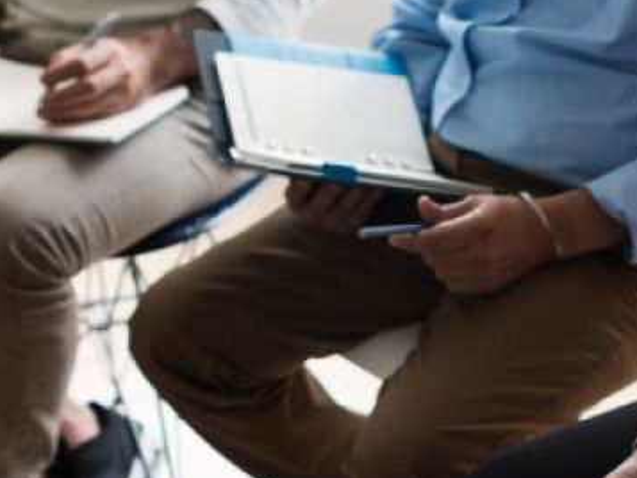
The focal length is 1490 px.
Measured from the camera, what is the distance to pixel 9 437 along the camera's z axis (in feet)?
5.98

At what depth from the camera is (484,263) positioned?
1.42 metres

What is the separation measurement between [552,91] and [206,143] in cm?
46

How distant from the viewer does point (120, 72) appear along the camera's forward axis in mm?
1772

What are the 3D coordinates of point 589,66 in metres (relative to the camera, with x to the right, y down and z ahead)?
(0.27, -0.17, 1.52)

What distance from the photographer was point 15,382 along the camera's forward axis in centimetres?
178

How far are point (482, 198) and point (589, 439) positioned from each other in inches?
10.6

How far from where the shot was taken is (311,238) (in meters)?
1.64

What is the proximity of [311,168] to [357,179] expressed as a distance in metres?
0.05

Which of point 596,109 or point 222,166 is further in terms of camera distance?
point 222,166

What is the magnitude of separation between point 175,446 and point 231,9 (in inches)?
29.0

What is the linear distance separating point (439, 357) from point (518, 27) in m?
0.36

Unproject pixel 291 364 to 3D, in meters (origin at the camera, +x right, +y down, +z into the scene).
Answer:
(-0.03, 0.14, 1.65)

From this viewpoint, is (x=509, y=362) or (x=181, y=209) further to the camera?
(x=181, y=209)

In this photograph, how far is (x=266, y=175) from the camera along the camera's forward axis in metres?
1.61

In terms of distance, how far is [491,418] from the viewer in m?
1.42

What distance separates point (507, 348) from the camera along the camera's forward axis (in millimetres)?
1425

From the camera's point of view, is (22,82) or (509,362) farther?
(22,82)

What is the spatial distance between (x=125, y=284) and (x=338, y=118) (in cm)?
123

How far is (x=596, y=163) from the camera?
1.51 metres

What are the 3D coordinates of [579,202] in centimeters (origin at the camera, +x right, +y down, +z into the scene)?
(25, -3, 143)
